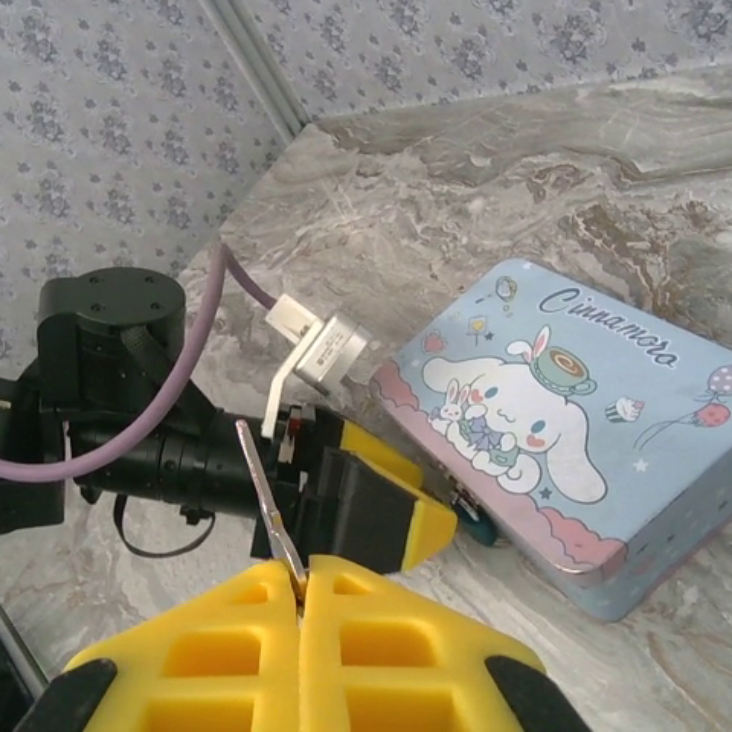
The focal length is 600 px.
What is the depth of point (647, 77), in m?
0.541
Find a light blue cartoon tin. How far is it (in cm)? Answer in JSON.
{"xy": [610, 435], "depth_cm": 27.5}
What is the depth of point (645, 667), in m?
0.276
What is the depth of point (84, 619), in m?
0.482
